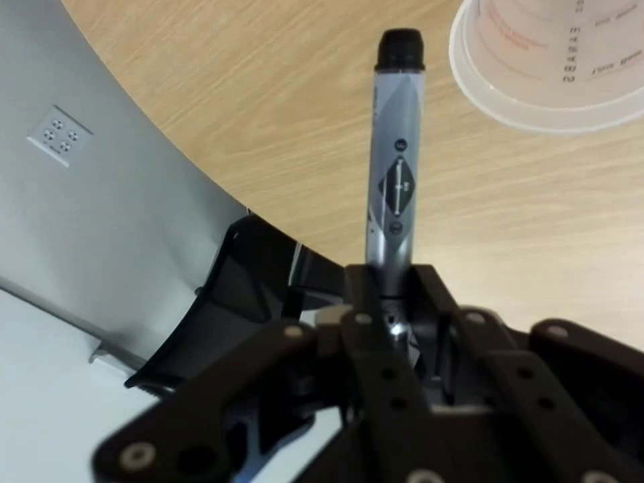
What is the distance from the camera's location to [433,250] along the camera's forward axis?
0.584 meters

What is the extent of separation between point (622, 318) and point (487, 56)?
0.465 metres

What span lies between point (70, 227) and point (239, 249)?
0.439m

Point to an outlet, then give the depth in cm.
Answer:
(60, 135), 127.1 cm

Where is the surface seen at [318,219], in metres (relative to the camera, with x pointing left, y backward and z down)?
(0.004, -0.606, -0.028)

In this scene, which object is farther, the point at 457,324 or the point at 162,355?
the point at 162,355

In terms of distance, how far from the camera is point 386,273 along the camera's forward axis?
0.521 ft

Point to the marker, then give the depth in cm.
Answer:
(395, 168), 15.1 cm

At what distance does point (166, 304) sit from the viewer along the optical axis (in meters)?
1.416

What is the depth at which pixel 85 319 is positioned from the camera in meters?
1.237

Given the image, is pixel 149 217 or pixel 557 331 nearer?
pixel 557 331

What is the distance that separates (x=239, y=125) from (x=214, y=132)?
4.0 centimetres

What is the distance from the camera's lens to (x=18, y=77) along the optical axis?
47.84 inches

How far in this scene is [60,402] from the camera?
117.7cm

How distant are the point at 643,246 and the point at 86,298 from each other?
1.204 meters

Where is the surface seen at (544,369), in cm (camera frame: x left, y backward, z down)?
(-4.5, -10.1, 2.6)

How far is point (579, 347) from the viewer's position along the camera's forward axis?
0.116m

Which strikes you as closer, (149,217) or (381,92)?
(381,92)

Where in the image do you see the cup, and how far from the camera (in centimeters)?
[577,111], 23.6 centimeters

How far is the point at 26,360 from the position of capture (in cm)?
113.3
